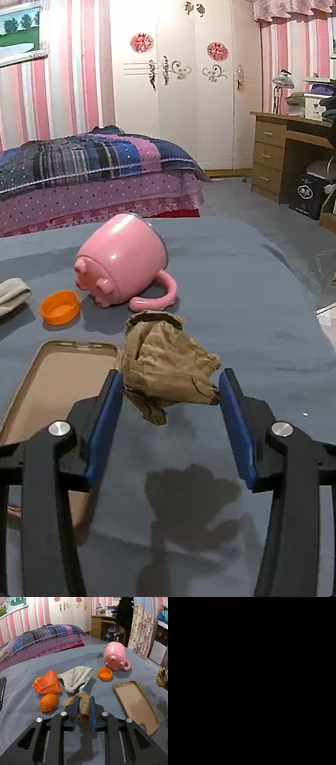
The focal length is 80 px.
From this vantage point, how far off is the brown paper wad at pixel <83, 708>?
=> approx. 10.5 centimeters
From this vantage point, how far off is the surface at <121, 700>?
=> approx. 15.7 centimeters
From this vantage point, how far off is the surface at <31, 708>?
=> approx. 14.8 centimeters
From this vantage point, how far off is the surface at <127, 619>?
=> approx. 100.4 centimeters
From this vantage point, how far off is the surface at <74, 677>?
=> approx. 18.4 centimeters
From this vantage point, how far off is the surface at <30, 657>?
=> approx. 78.3 centimeters
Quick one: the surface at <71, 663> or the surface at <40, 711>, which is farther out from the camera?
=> the surface at <71, 663>
